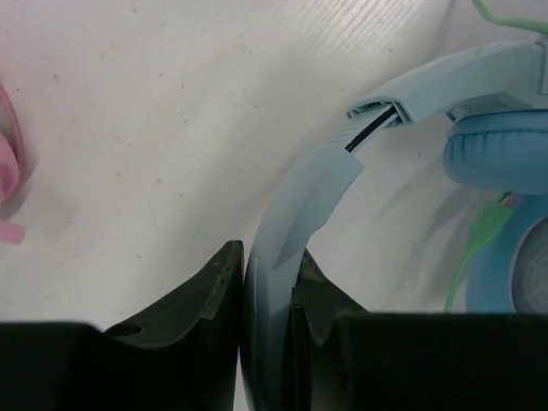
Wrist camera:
Report the point-to-point distance between the surface at (163,9) and the surface at (150,101). Use cm. A rough figure will do. Answer: 5 centimetres
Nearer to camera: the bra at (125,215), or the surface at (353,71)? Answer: bra not visible
how far apart the surface at (189,222) and the surface at (419,39)
Use cm. A rough figure will do. Answer: 18 centimetres
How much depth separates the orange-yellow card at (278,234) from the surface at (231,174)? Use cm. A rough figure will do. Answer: orange-yellow card not visible
